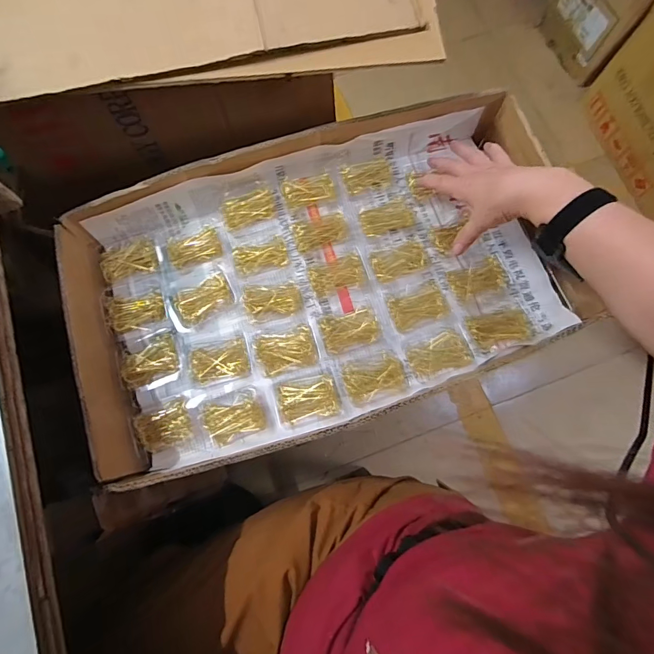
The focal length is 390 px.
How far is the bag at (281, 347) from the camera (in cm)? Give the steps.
Edge pixels: (256, 359), (315, 342)
True size ≈ 7.6 cm
Size in pixels = √((315 − 256)² + (359 − 342)²) = 61 px
Distance from the camera = focal length × true size ÷ size in pixels = 390 × 7.6 ÷ 61 = 48.6 cm
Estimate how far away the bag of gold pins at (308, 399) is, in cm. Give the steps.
Edge pixels: (277, 406), (338, 393)
True size ≈ 7.3 cm
Size in pixels = √((338 − 277)² + (406 − 393)²) = 62 px
Distance from the camera = focal length × true size ÷ size in pixels = 390 × 7.3 ÷ 62 = 45.9 cm
